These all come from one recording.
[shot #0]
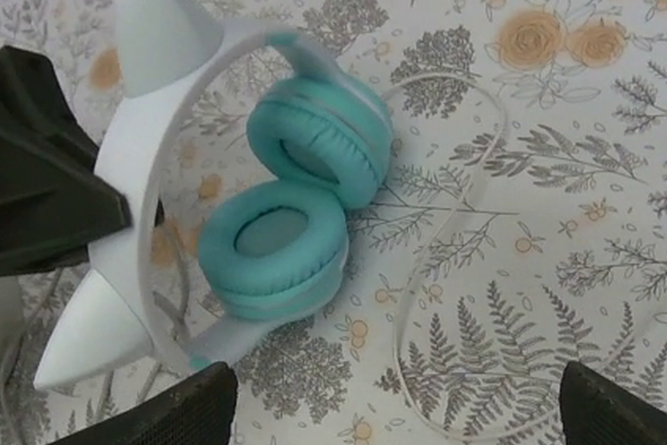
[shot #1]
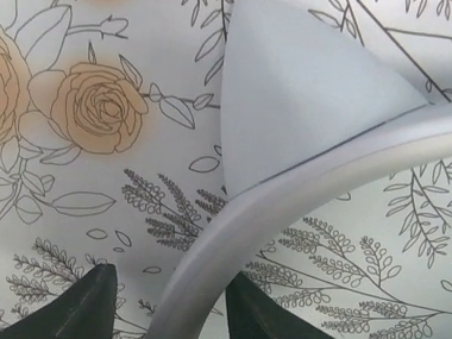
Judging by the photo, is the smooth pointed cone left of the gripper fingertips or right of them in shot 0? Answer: left
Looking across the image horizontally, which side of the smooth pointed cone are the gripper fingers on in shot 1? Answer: left
